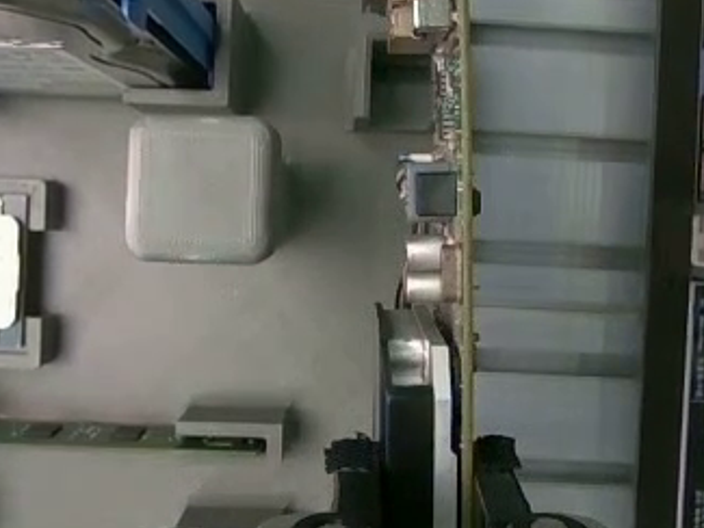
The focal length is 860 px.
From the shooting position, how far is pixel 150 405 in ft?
1.021

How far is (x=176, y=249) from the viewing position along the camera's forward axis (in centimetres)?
16.5

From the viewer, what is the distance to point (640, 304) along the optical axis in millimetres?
312

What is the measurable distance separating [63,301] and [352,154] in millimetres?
116

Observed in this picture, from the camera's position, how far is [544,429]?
0.315 meters

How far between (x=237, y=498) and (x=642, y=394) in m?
0.148

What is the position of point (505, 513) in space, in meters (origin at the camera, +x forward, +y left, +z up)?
(0.121, -0.022, -0.035)

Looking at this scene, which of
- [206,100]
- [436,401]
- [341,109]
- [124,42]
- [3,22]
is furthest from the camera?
[341,109]

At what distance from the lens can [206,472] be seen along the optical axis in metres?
0.312

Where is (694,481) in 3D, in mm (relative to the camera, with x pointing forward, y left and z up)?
(298, -119, -75)

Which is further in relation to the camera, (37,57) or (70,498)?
(70,498)

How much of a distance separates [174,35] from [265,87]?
0.085 m

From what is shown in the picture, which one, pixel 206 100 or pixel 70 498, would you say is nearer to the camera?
pixel 206 100

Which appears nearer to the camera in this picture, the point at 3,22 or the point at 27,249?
the point at 3,22

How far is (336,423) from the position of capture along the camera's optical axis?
31.2 cm

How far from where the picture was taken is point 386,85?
0.291 metres

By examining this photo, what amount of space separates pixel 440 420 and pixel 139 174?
2.93 inches

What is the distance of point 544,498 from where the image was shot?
31.5 cm

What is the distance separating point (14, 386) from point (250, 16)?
157 mm

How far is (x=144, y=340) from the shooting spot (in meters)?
0.310

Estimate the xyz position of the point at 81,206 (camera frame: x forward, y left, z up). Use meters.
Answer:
(0.307, 0.097, 0.021)

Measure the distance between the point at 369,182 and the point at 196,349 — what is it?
0.282 ft

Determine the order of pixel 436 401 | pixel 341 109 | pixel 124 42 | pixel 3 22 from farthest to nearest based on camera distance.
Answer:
pixel 341 109
pixel 124 42
pixel 3 22
pixel 436 401
